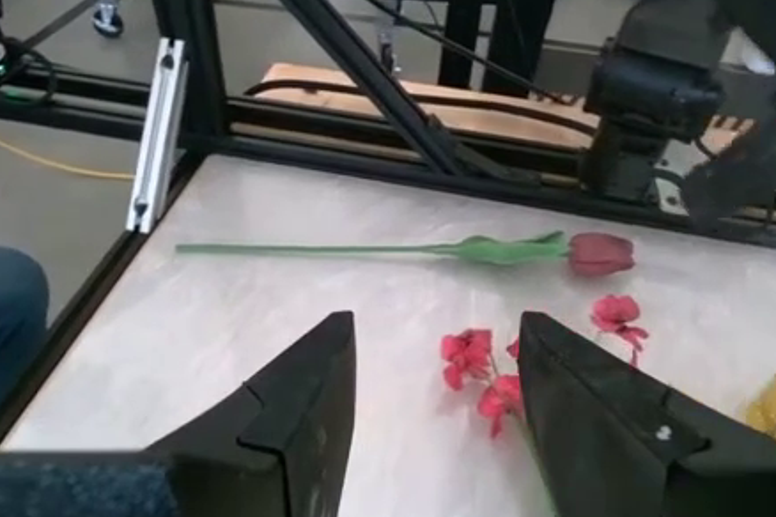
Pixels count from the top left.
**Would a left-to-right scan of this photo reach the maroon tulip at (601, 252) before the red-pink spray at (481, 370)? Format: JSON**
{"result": "no"}

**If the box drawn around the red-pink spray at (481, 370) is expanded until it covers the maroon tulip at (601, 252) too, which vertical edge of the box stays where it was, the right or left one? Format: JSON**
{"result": "left"}

